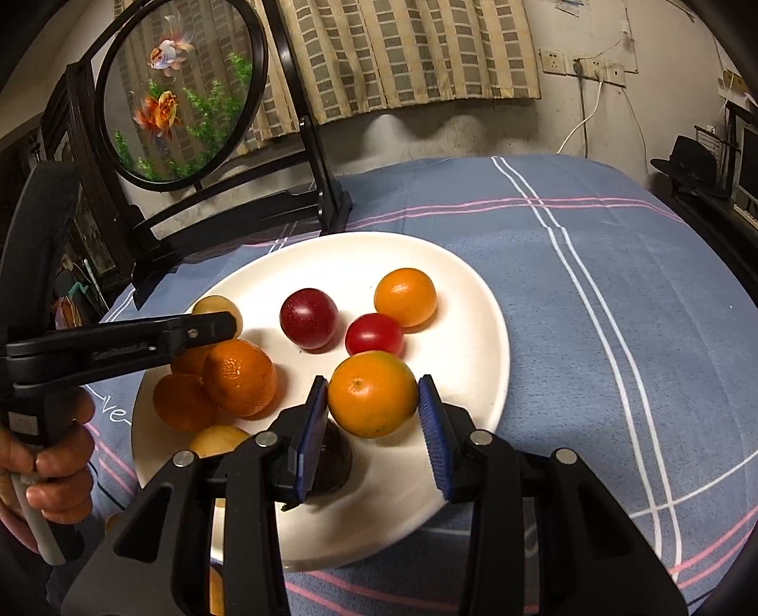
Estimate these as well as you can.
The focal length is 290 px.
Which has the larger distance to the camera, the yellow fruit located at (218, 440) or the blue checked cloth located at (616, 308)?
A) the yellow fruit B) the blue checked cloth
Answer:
B
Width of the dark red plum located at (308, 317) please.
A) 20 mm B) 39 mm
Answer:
B
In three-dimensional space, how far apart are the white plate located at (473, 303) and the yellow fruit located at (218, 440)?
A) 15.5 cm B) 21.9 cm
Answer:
A
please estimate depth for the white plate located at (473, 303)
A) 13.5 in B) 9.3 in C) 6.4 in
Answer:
C
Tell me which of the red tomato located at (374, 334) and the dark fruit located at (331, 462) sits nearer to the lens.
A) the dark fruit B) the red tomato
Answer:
A
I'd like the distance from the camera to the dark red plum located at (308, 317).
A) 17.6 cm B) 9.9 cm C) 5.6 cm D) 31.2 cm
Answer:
A
